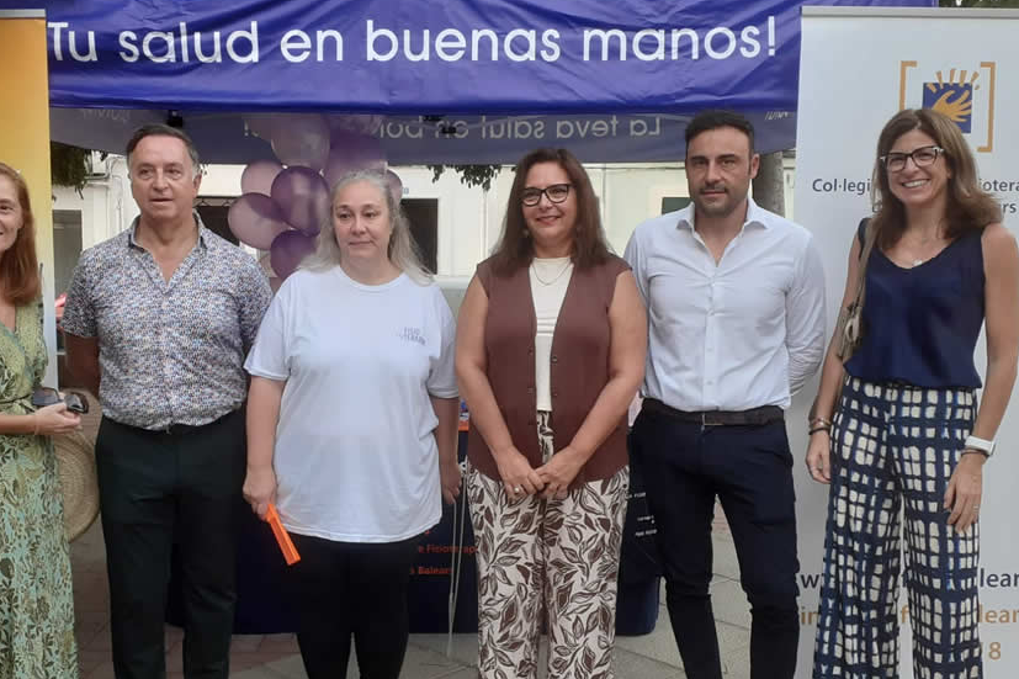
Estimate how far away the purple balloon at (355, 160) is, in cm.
448.0
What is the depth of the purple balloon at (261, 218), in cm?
450.8
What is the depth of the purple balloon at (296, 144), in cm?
441.4
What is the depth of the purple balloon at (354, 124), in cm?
459.0
